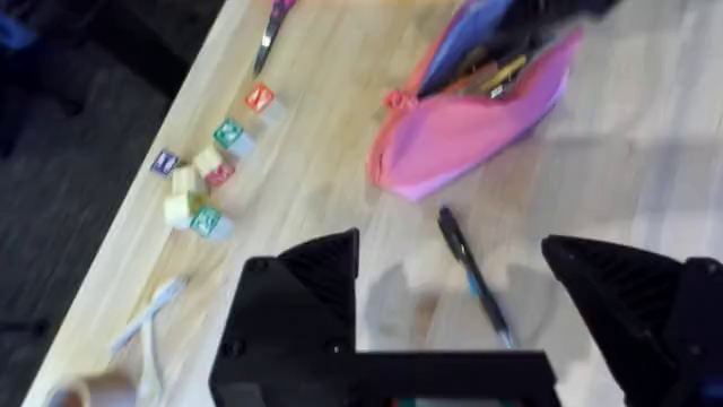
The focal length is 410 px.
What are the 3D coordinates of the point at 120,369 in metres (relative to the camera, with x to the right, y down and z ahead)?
(-0.266, 0.180, 0.460)

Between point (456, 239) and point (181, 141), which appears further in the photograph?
point (181, 141)

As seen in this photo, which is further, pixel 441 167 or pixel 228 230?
pixel 228 230

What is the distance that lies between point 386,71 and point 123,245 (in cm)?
38.1

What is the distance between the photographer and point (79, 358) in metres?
0.477

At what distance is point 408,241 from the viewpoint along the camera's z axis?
1.363 feet

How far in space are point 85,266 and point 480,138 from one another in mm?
1763

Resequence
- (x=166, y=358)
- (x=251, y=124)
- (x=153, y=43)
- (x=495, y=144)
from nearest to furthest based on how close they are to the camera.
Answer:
(x=495, y=144) → (x=166, y=358) → (x=251, y=124) → (x=153, y=43)

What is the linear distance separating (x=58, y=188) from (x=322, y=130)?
181.1cm

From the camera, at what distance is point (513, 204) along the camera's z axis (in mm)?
400

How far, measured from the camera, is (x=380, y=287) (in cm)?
41.0

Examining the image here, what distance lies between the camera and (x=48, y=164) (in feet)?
6.030

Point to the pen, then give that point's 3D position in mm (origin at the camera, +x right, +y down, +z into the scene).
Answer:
(475, 277), at (109, 65, 383)

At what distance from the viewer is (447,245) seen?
40.4 cm

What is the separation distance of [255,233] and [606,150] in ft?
1.206

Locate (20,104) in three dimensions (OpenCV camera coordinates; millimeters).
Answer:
(-1633, -498, 1992)

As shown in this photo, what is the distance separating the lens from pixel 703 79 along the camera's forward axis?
1.281 ft

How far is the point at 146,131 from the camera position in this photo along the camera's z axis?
174.4 cm
